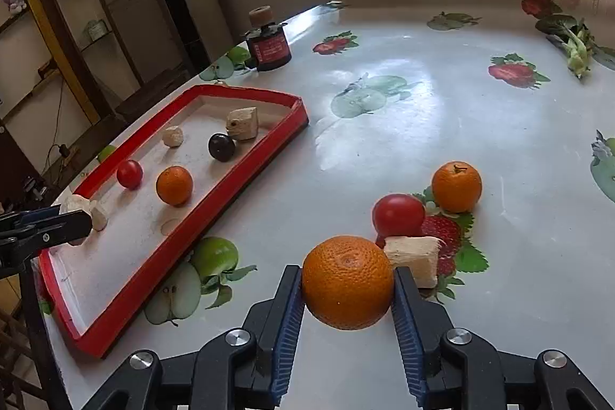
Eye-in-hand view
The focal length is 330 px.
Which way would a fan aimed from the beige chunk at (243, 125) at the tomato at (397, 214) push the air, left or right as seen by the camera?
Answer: right
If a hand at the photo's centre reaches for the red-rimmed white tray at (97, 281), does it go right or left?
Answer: left
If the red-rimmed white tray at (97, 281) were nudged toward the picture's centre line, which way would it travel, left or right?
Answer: right
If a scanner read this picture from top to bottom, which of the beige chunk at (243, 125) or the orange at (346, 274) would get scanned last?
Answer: the orange
